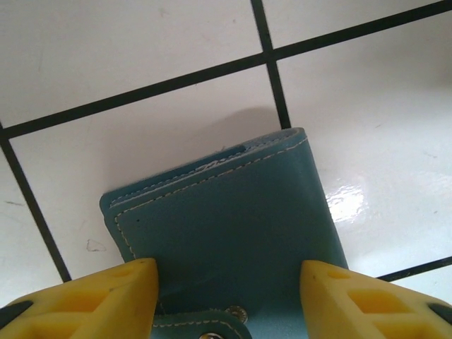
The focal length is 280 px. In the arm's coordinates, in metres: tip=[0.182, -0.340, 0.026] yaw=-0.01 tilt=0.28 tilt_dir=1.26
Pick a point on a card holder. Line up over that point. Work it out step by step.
Card holder: pixel (226, 219)
Going straight down, the gripper lands at: (228, 272)
Error right in the picture: about -0.001 m
Error up in the picture: about 0.019 m
Picture right, in the arm's axes = (cos(yaw), sin(yaw)) = (cos(-0.01), sin(-0.01)) = (1.000, -0.010)
Picture up, in the arm's axes = (-sin(yaw), cos(yaw)) = (0.010, 1.000)
Move = error right * picture right + error up * picture up = -0.001 * (1.000, -0.010) + 0.019 * (0.010, 1.000) = (-0.001, 0.019) m
Target = tip + move = (0.182, -0.340) + (-0.001, 0.019) = (0.181, -0.321) m
Distance to move = sqrt((-0.001)^2 + 0.019^2) = 0.019 m
Lined up already (within 0.02 m)? 0.019 < 0.02, so yes
